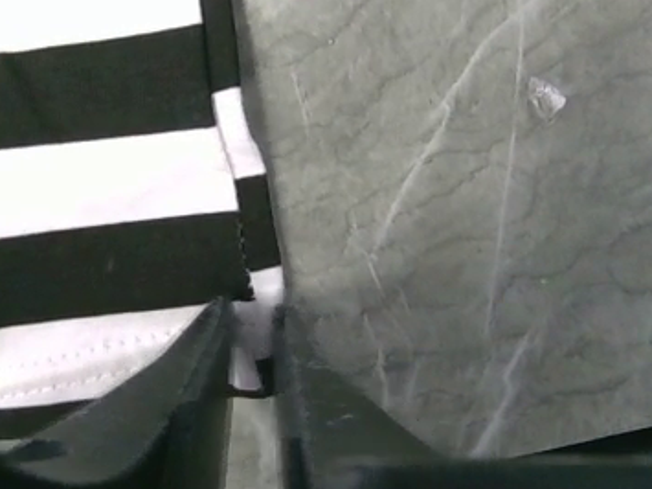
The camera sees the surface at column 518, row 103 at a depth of 14.2 centimetres.
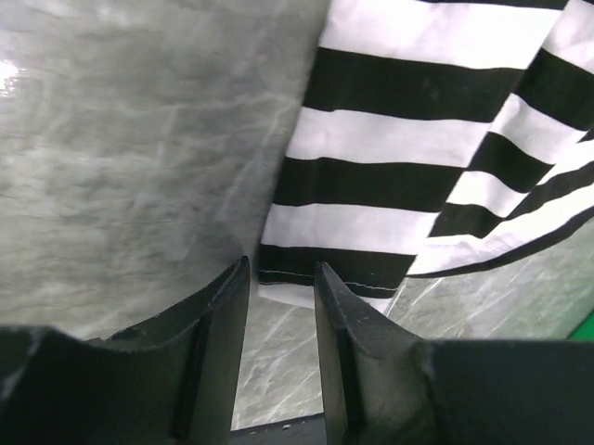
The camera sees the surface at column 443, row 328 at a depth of 26.5 centimetres.
